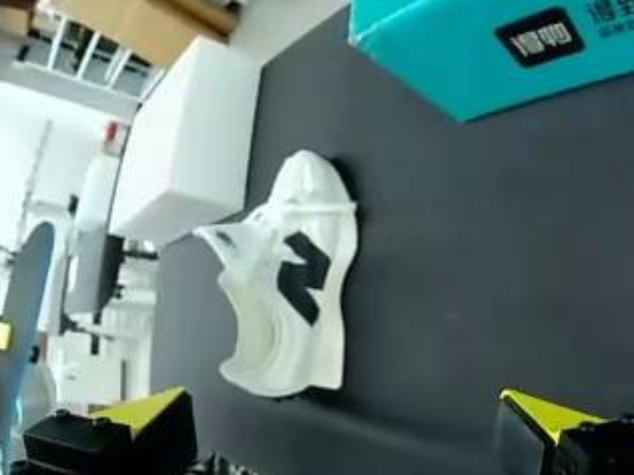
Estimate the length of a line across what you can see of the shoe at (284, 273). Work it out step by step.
Physical size ≈ 21.5 cm
Edges: (270, 195), (306, 388)
Apparent size = √((306 − 270)² + (388 − 195)²) = 196 px
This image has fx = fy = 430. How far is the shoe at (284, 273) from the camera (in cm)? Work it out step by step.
Depth = focal length × physical size ÷ apparent size = 430 × 21.5 ÷ 196 = 47.2 cm
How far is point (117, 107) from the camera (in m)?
4.375
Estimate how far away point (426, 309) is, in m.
0.393
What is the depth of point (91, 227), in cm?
174.0
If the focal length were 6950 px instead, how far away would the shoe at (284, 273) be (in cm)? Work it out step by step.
Depth = focal length × physical size ÷ apparent size = 6950 × 21.5 ÷ 196 = 762.4 cm
